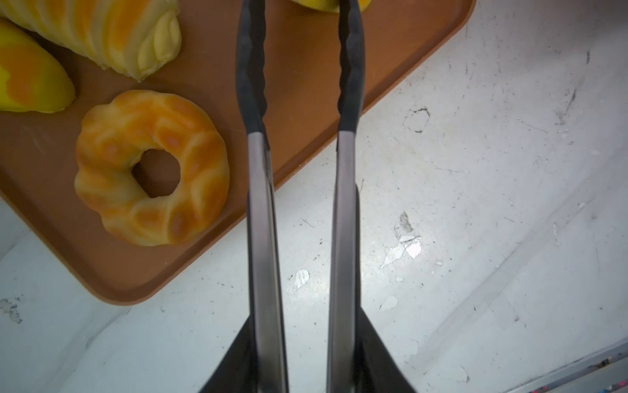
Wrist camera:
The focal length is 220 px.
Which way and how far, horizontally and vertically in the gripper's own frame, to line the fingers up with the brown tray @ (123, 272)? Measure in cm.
15.1 cm left, then 4.8 cm down

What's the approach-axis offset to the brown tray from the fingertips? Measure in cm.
7.6 cm

